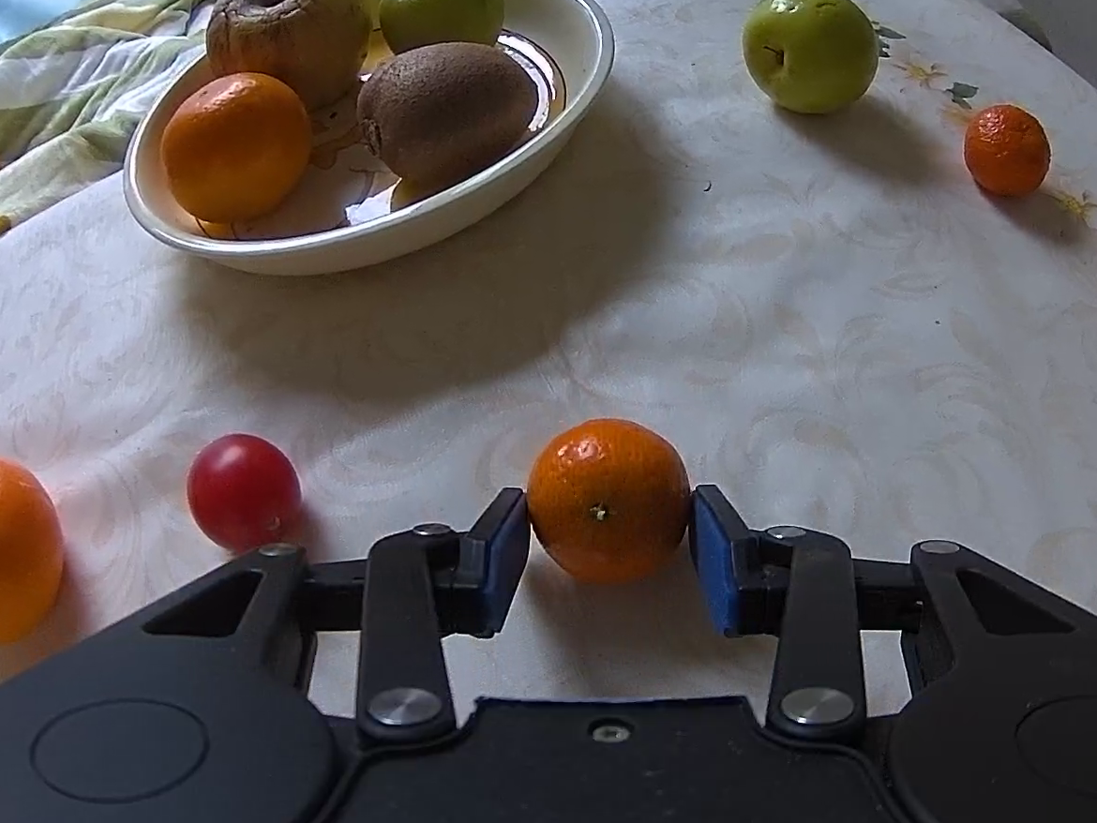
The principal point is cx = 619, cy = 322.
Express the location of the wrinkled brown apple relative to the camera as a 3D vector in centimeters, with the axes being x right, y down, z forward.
(-12.2, -12.6, 22.9)

